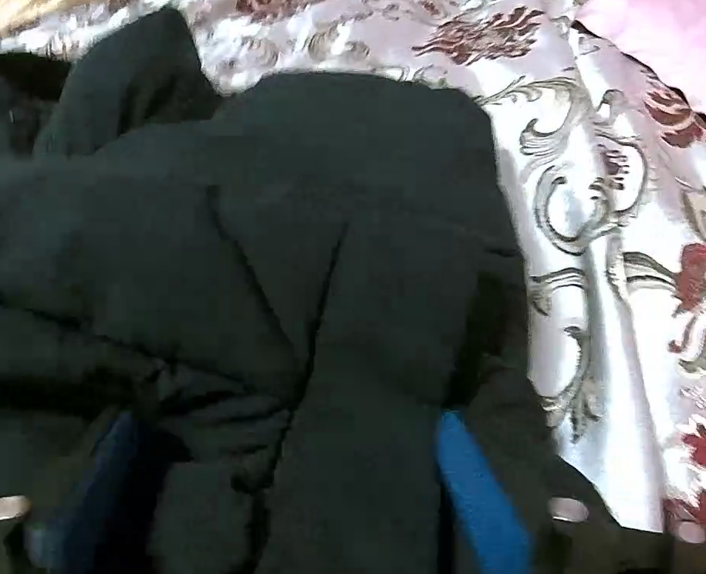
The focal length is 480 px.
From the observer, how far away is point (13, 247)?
116 millimetres

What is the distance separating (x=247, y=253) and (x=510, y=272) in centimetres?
8.2

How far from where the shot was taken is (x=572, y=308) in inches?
6.77

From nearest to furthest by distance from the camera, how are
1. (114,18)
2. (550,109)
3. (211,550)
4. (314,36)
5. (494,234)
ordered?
(211,550), (494,234), (550,109), (314,36), (114,18)

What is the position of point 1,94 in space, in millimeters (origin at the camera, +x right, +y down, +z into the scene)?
(-245, -141, 252)

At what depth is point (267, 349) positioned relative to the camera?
0.395 ft

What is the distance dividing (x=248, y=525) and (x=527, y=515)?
5.7 centimetres

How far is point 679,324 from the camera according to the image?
151 millimetres

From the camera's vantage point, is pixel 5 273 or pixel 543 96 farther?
pixel 543 96

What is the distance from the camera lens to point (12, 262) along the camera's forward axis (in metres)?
0.114

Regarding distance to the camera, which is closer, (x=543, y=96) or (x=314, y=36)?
(x=543, y=96)

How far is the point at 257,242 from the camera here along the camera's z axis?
0.431 feet

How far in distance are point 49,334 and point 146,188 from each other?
53 millimetres

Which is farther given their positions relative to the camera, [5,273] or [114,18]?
[114,18]

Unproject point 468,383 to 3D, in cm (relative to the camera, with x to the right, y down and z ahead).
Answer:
(3.1, 2.5, 12.1)

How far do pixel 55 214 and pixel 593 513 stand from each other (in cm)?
15.6

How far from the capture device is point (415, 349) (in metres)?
0.118

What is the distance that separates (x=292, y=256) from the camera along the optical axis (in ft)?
0.427

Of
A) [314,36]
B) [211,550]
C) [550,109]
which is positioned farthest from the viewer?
[314,36]

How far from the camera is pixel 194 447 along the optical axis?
110 millimetres

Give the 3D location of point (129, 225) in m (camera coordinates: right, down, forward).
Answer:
(-0.063, -0.018, 0.125)

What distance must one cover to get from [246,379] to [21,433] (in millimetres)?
65
